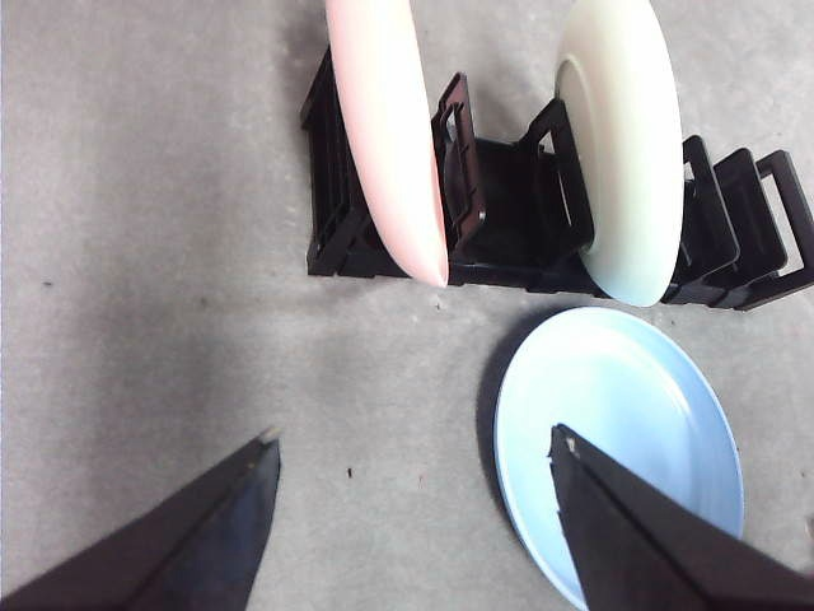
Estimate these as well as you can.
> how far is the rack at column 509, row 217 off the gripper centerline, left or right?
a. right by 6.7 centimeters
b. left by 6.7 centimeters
a
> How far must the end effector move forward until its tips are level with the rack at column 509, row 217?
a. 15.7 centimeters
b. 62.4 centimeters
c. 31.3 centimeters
c
